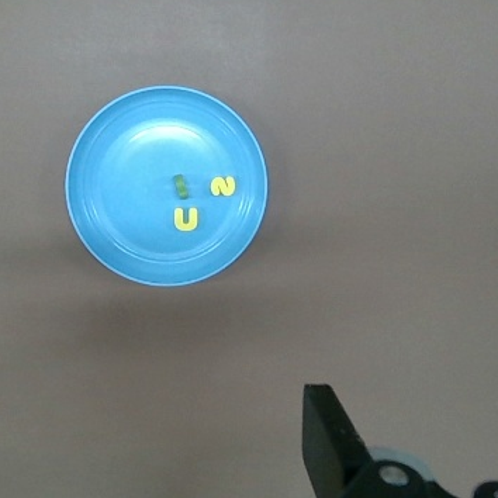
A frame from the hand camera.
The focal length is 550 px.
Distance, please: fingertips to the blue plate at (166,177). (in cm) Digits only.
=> 39.3
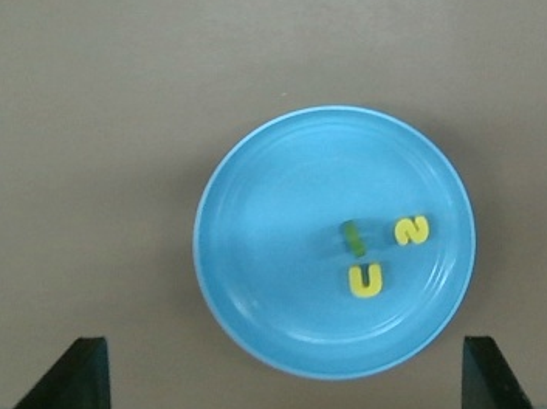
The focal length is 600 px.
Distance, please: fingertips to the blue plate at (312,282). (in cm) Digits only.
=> 28.2
